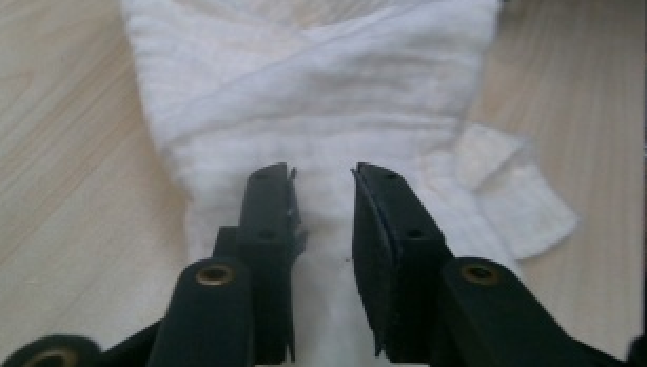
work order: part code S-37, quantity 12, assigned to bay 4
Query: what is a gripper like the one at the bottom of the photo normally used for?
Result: it's normally used for grasping and holding objects so they can be picked up or moved.
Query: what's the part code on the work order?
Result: the part code is S-37.
Query: Compare the surface at (x=494, y=60) with the surface at (x=253, y=161): which one is closer to the camera?
Result: the surface at (x=253, y=161)
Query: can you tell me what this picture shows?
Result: it shows an open two-fingered gripper in front of a folded white cloth lying on a light wood-look surface.
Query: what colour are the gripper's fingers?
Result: the gripper's fingers are black.
